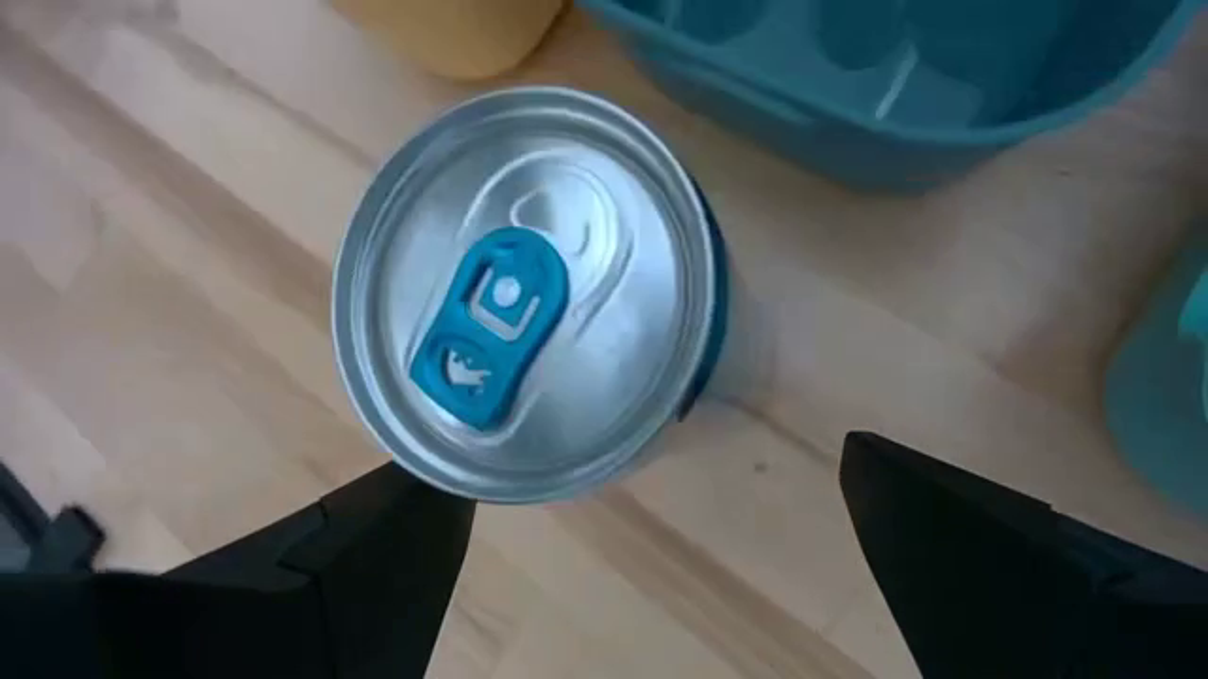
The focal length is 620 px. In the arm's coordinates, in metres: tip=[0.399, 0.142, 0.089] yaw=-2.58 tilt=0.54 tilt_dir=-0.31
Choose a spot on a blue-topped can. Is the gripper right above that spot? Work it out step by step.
Blue-topped can: pixel (531, 283)
Where the gripper would land: (665, 447)
Gap right in the image ≈ -0.007 m
Gap up in the image ≈ 0.025 m
Image right, in the arm's axes = (cos(yaw), sin(yaw)) = (cos(-2.58), sin(-2.58)) = (-0.846, -0.533)
Image up, in the arm's axes = (-sin(yaw), cos(yaw)) = (0.533, -0.846)
Move = gap right × image right + gap up × image up = -0.007 × (-0.846, -0.533) + 0.025 × (0.533, -0.846) = (0.019, -0.017) m
New position = tip + move = (0.399, 0.142) + (0.019, -0.017) = (0.418, 0.125) m
Distance to move = √(0.019² + (-0.017)²) = 0.025 m
Lined up (within 0.02 m)? 0.025 ≥ 0.02, so no
